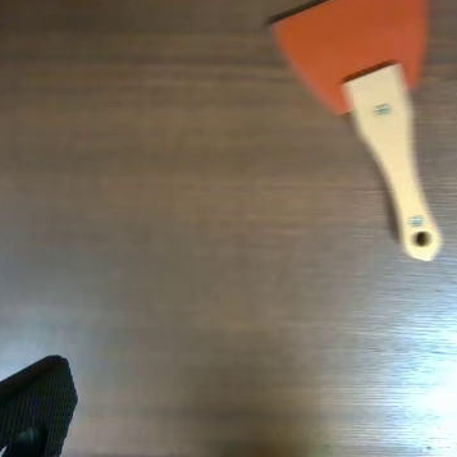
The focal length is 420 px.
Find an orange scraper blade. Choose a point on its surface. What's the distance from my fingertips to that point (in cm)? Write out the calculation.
Where the fingertips would meet: pixel (266, 377), depth ≈ 9.5 cm
Orange scraper blade: pixel (357, 33), depth ≈ 26.4 cm
Ahead = object depth − fingertip depth = 26.4 − 9.5 = 16.9 cm
Right of the fingertips ≈ 5.8 cm
Down from the fingertips ≈ -15.7 cm
Total distance = √(ahead² + right² + down²) = √(16.9² + 5.8² + (-15.7)²) = 23.8 cm
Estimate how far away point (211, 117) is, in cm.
29.0
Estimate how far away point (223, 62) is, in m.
0.282
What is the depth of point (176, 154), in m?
0.297
